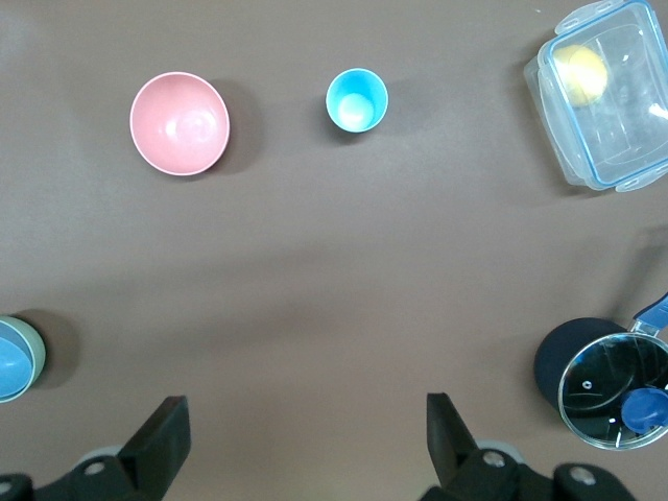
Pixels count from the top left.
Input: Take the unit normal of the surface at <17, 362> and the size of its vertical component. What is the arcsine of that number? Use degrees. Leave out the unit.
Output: 85
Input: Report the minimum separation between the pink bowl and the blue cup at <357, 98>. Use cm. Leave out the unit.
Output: 13.9
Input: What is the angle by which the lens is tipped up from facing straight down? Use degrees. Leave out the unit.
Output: 9
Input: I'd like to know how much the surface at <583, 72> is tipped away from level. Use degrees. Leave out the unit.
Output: 8
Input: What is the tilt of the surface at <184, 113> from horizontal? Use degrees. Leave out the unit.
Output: 11
